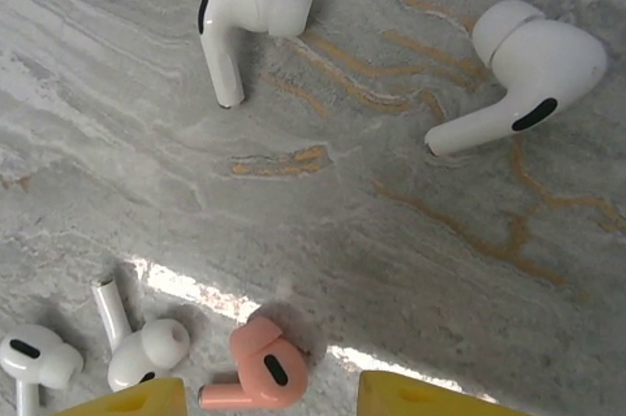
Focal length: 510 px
1. If pixel rows were numbered from the bottom of the photo upward, which of the white earbud at <545, 61> or the coral earbud at <271, 364> would sit on a higher-numbered row?
the white earbud
2. Does a band rising from the image's bottom edge touch the white earbud at <545, 61> before it touches the coral earbud at <271, 364>?
no
3. If the coral earbud at <271, 364> were shoved sideways into the white earbud at <545, 61>, which side of the coral earbud at <271, 364> would take the hit, left or right, as the camera sees it?
right
4. If the white earbud at <545, 61> is to end up where the coral earbud at <271, 364> is now, must it go right or left in the camera view?
left
